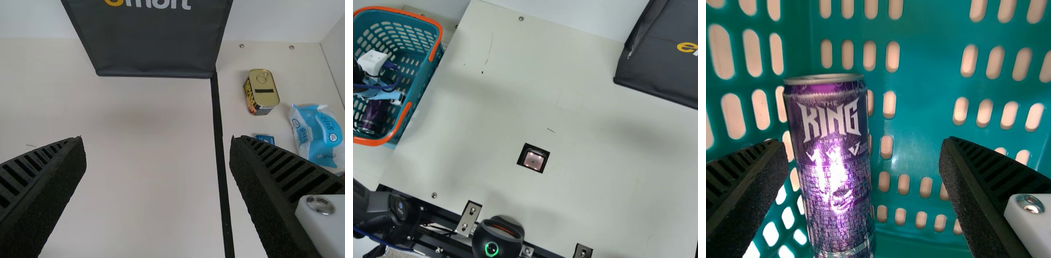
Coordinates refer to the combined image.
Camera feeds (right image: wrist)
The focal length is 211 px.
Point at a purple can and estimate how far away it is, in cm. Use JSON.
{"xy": [835, 167], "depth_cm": 13.4}
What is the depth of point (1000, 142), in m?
0.165
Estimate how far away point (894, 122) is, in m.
0.173
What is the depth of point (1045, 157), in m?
0.160
